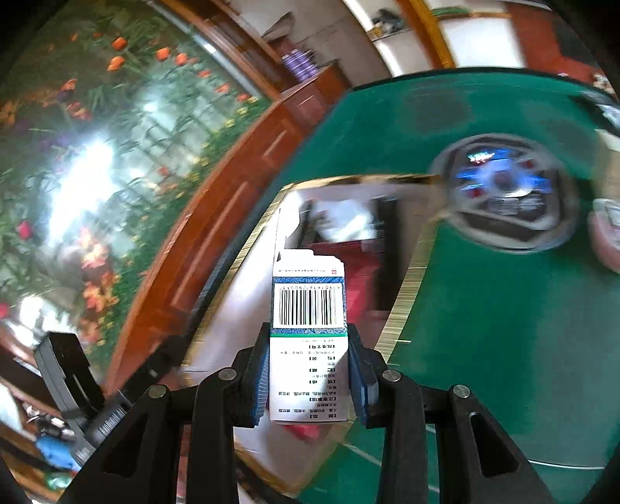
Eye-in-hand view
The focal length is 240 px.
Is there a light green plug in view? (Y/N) N
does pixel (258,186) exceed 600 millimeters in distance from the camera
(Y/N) Y
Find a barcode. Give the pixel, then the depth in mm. (308,310), 108 millimeters
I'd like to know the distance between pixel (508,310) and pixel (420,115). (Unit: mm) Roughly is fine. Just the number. 347
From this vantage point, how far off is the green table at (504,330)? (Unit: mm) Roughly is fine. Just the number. 130
